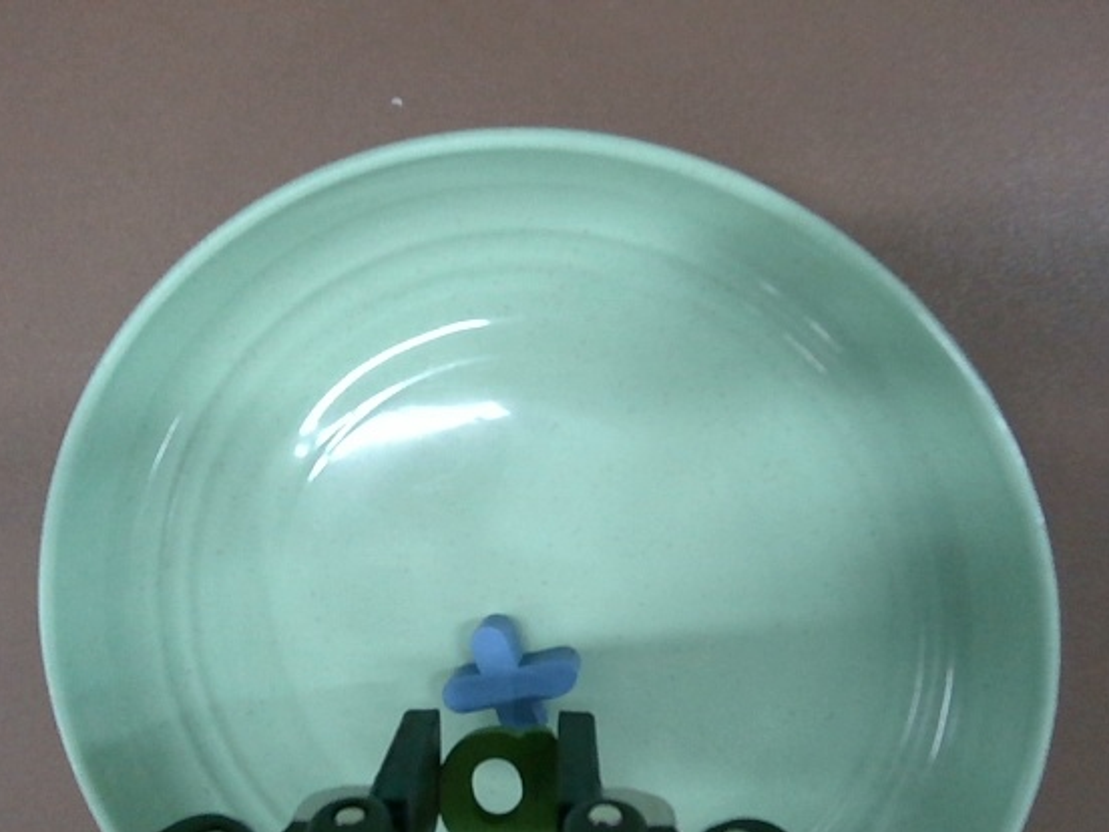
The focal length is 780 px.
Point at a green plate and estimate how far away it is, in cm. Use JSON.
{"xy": [563, 380], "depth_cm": 16.3}
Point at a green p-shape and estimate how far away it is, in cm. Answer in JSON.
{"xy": [527, 828], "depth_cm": 14.8}
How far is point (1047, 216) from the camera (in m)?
0.149
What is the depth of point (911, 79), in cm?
14.8
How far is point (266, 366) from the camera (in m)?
0.166
